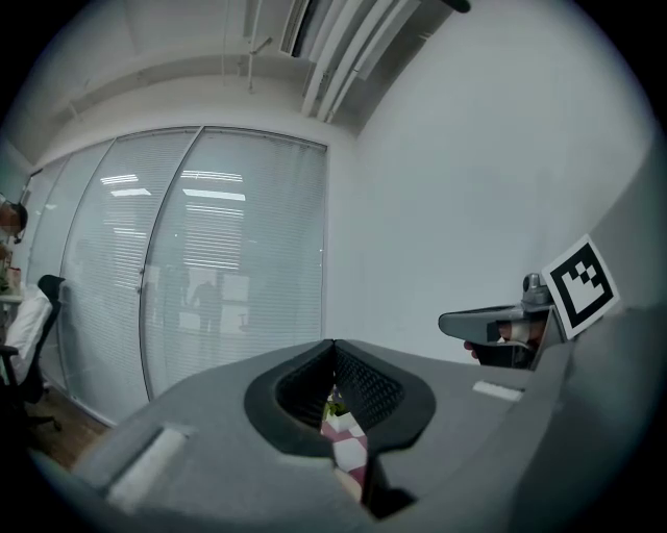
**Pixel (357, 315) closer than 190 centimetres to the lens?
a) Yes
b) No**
a

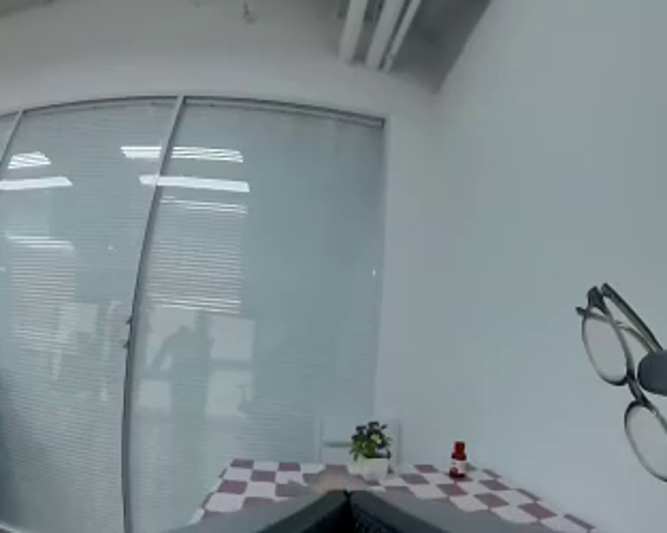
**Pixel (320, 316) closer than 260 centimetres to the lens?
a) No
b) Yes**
b

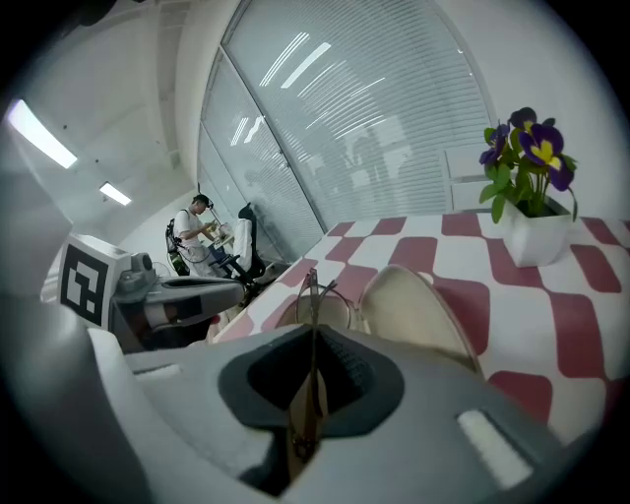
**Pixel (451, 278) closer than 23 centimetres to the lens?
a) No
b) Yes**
b

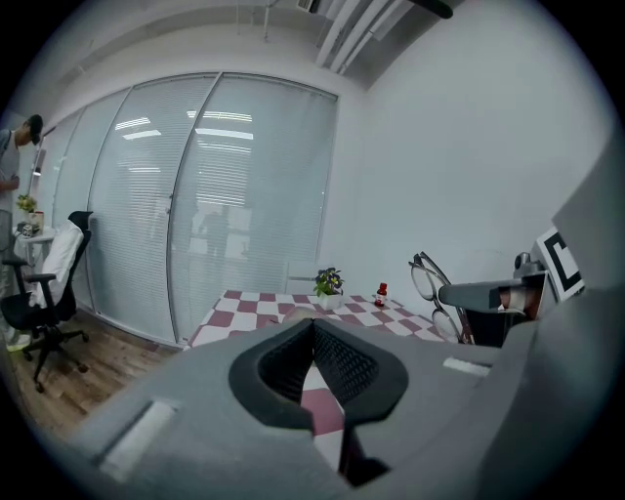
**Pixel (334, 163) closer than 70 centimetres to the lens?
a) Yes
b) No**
b

